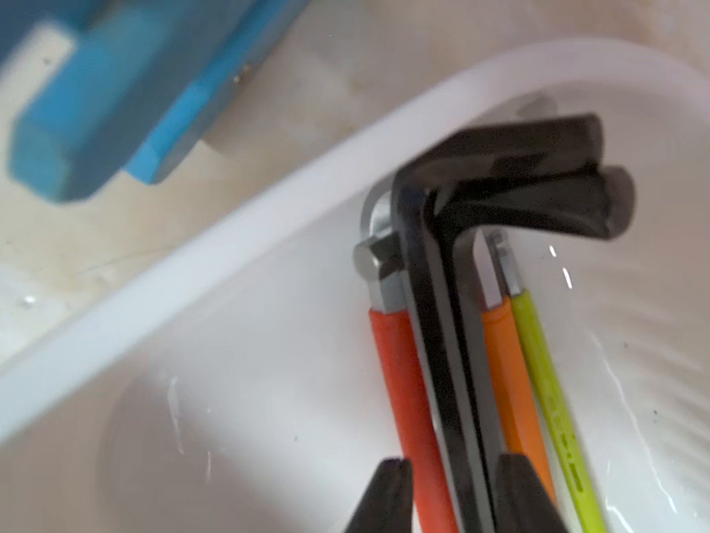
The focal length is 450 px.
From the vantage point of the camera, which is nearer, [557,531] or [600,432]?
[557,531]

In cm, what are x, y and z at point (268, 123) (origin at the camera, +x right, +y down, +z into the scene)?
(-2.0, -3.2, 11.3)

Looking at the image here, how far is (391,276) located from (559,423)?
80 mm

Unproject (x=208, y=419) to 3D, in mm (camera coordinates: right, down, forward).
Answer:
(-34, 34, 123)

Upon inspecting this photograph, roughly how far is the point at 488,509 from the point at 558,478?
0.05m

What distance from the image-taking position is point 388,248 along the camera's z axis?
103mm

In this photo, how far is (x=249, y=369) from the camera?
123mm

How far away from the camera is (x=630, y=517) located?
0.527 ft

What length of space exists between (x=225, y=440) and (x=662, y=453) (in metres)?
0.15

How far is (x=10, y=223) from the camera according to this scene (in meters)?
0.11

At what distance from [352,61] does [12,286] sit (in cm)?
8.7

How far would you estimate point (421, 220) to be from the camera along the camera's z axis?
0.09m

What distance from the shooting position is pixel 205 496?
12.6 centimetres

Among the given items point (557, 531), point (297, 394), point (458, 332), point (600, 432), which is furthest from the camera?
point (600, 432)

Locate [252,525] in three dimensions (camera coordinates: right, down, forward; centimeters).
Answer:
(-2.5, 6.2, 13.0)

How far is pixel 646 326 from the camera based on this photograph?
125 millimetres

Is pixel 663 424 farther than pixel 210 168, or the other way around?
pixel 663 424

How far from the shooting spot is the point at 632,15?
0.415ft

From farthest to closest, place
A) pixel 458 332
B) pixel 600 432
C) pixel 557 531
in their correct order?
1. pixel 600 432
2. pixel 458 332
3. pixel 557 531

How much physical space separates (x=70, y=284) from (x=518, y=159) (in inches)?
3.94

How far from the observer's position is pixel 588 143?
0.06 m

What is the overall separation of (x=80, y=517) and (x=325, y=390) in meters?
0.06

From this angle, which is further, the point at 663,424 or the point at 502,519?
the point at 663,424
